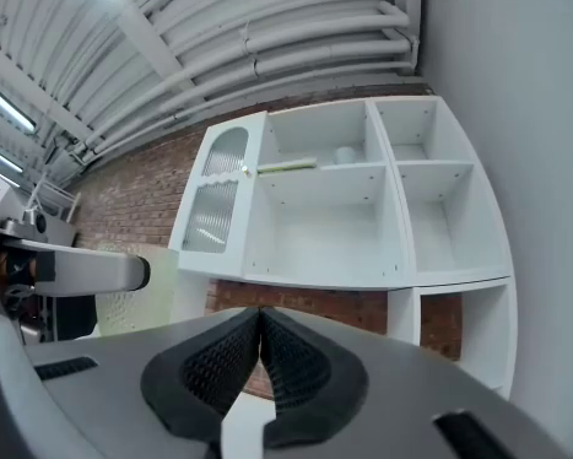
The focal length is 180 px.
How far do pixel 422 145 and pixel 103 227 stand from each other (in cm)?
243.2

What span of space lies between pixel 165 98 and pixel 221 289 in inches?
65.57

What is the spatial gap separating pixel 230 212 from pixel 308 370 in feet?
1.67

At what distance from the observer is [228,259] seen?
477 mm

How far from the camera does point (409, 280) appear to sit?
369mm

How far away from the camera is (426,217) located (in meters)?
0.62

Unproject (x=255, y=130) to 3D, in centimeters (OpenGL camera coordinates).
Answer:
(-11.0, 37.2, -63.2)

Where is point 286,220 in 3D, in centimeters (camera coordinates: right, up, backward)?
(0.0, 3.7, -76.4)

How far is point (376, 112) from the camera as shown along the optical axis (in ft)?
1.80

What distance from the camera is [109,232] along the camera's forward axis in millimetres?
1212

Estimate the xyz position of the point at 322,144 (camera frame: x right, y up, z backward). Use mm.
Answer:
(171, 390, -801)

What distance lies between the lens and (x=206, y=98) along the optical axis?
123.2cm

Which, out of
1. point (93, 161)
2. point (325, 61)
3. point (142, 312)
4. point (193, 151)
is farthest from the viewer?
point (93, 161)

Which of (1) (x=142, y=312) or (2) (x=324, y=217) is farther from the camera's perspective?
(2) (x=324, y=217)

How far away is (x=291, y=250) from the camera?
717 mm

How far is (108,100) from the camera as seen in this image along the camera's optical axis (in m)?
1.25

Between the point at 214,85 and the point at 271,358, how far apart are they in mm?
1542

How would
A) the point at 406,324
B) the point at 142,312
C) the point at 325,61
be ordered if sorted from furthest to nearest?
the point at 325,61
the point at 406,324
the point at 142,312

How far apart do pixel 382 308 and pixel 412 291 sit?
0.31 metres

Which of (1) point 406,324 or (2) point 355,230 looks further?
(2) point 355,230

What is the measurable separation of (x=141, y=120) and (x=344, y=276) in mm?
2057

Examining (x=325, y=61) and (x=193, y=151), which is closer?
(x=325, y=61)

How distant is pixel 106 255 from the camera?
0.09 m
